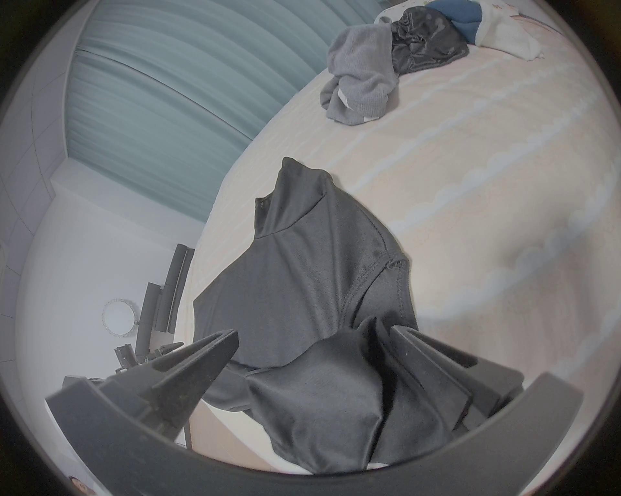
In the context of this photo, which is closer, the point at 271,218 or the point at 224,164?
the point at 271,218

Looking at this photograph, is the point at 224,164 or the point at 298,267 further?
the point at 224,164

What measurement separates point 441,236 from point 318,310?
0.13 metres

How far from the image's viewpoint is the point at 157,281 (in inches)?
66.56

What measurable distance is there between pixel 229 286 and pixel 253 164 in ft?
1.73

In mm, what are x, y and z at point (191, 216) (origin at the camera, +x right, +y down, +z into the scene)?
(-1802, -481, 2207)

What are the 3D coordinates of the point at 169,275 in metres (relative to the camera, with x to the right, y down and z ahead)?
(-1.787, 0.358, 1.728)

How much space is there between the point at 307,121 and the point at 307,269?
0.41 meters

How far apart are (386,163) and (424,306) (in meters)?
0.15

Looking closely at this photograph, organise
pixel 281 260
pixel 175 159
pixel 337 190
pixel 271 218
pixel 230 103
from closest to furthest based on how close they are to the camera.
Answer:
pixel 337 190
pixel 281 260
pixel 271 218
pixel 230 103
pixel 175 159

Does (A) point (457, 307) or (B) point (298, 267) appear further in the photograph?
(B) point (298, 267)

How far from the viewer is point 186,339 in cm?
51.1

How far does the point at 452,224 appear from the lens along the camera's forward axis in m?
0.10

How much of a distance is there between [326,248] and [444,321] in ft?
0.41

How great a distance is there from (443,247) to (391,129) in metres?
0.17

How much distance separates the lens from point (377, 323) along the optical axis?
108mm

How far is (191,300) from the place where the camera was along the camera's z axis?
604 millimetres

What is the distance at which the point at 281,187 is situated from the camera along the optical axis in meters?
0.28

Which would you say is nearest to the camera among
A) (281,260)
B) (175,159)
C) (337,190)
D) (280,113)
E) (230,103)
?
(337,190)

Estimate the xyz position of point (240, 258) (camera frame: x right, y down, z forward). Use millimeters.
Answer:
(-146, 23, 336)

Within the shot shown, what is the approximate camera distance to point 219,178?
5.534 ft

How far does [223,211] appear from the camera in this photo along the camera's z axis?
718mm

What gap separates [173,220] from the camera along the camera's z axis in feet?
6.42
